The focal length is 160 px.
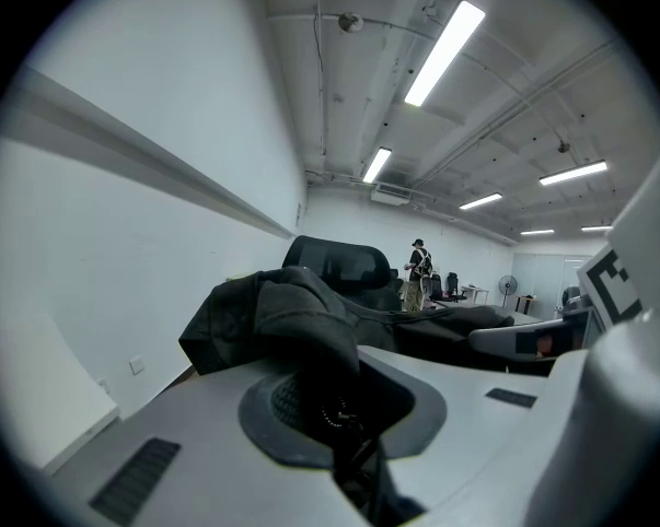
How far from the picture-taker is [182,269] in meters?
0.878

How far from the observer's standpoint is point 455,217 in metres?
4.021

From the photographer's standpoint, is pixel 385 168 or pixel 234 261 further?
pixel 385 168

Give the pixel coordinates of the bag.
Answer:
(289, 315)

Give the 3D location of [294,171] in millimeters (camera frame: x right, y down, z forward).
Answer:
(-644, -1701, 2779)

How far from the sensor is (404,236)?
4.419 m

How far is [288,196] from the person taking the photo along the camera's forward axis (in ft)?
8.834

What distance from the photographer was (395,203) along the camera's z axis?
420.0cm

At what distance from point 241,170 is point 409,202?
13.388ft

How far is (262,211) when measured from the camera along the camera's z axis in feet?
5.850

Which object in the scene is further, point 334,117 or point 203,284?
point 334,117

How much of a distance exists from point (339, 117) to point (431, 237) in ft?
13.215

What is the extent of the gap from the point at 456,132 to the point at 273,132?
2.786 metres

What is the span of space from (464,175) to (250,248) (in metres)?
4.744

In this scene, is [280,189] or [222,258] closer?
[222,258]

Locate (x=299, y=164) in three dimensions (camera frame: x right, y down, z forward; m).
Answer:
(-0.605, -1.955, 2.955)

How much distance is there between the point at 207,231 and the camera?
3.602 feet

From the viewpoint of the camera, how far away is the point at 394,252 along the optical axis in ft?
14.510
